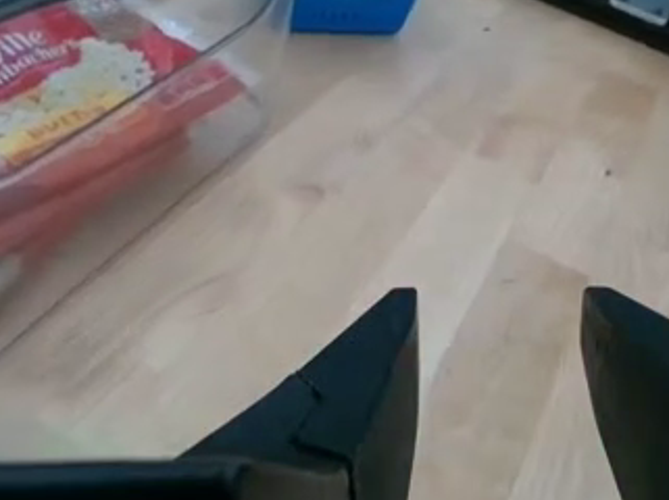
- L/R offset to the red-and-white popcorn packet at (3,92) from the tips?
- Left by 19.6 cm.
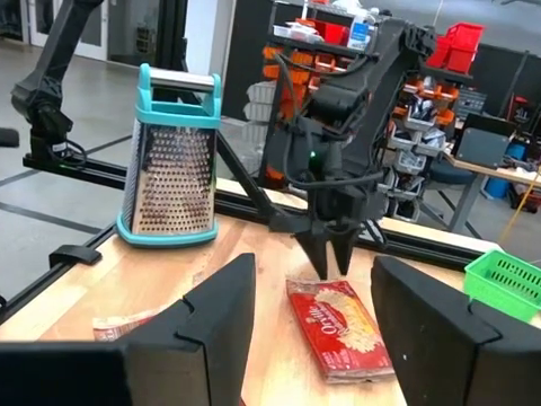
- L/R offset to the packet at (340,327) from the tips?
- Right by 7.1 cm.
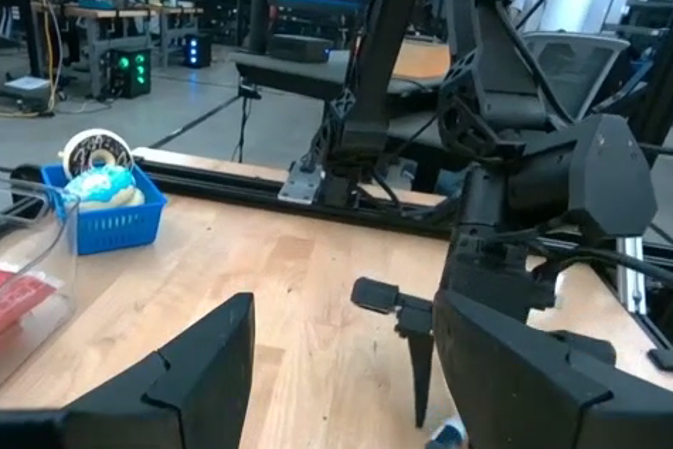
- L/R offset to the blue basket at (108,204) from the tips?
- Left by 21.7 cm.
